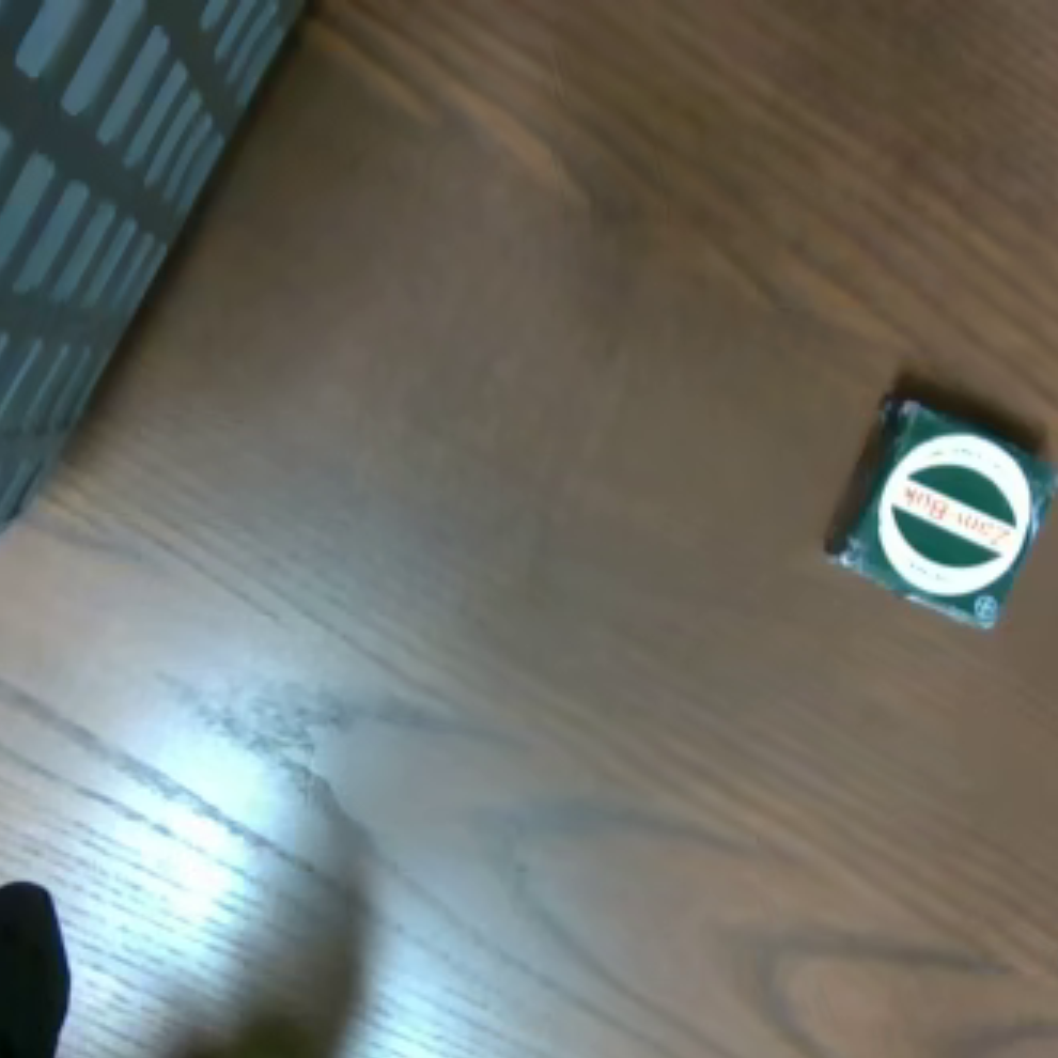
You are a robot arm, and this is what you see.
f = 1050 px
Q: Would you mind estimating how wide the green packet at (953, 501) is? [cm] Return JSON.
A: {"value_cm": 6.2}
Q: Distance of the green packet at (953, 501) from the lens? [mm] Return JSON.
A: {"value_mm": 362}
